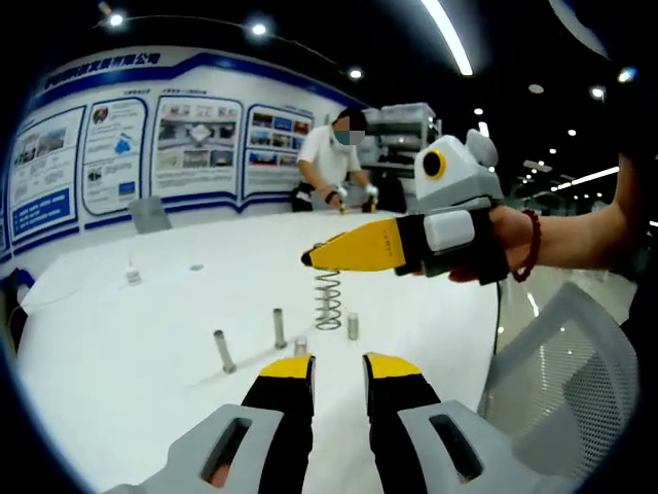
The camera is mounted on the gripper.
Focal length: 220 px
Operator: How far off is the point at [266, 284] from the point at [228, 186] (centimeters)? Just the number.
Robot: 204.4
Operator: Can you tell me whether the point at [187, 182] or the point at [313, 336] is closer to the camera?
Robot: point at [313, 336]
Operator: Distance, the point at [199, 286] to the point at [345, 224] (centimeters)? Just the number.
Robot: 83.1
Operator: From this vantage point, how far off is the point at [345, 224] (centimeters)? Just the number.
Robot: 111.5
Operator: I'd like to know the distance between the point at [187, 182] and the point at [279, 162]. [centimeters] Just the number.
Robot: 112.5
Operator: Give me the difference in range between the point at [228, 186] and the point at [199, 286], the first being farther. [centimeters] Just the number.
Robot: 166.7
